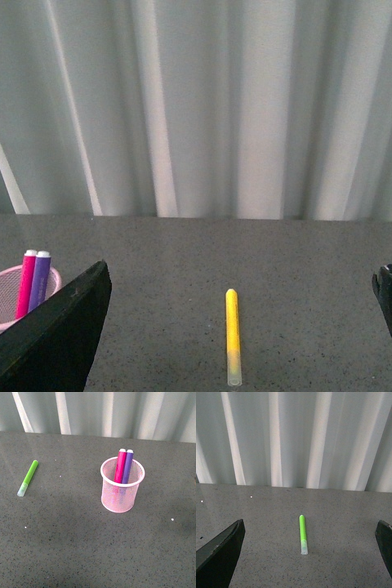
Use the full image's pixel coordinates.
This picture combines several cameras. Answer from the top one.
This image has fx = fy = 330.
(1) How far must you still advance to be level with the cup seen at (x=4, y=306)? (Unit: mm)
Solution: Around 180 mm.
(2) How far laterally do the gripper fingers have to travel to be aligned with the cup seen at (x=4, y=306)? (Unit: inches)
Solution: Left: 9.6 in.
